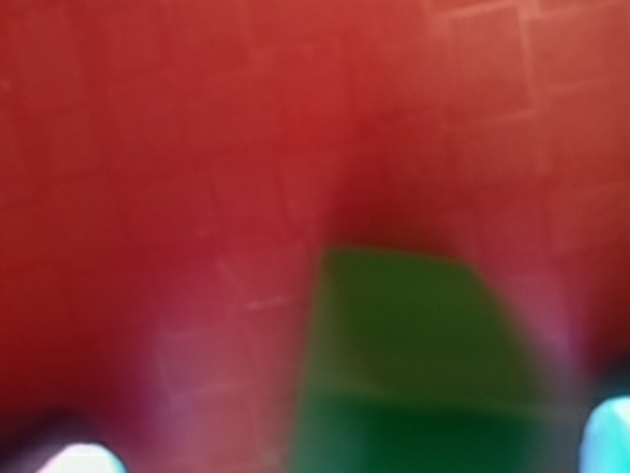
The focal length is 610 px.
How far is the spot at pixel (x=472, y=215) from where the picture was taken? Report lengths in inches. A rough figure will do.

3in

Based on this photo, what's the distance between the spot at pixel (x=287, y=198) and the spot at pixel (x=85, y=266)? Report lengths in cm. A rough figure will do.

3cm

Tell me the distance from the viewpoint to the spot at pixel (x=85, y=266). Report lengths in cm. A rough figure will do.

8cm

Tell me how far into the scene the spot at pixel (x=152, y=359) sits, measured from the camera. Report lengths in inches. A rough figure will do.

3in

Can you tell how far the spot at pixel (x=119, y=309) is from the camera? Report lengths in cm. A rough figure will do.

8cm

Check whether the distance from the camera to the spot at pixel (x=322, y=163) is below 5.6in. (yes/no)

Yes

